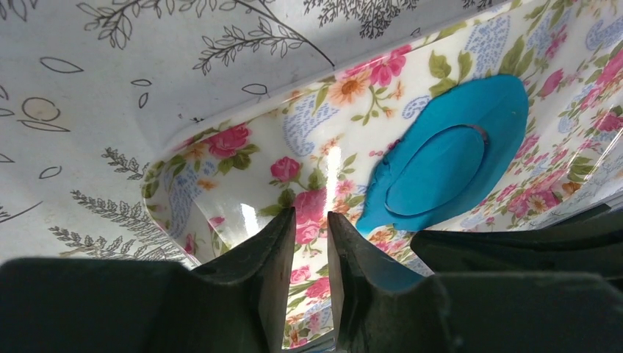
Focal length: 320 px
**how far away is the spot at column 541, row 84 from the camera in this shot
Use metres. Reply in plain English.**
The depth of the spot at column 541, row 84 is 0.167 metres.

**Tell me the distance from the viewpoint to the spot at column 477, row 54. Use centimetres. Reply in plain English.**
The camera sees the spot at column 477, row 54 at a depth of 13.2 centimetres.

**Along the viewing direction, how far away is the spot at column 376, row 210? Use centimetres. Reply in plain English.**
The range from the camera to the spot at column 376, row 210 is 17.9 centimetres.

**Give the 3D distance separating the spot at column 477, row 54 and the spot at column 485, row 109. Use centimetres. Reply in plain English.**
The segment joining the spot at column 477, row 54 and the spot at column 485, row 109 has a length of 3.5 centimetres.

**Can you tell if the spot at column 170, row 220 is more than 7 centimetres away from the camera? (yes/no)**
yes

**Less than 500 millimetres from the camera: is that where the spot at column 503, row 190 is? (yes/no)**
yes

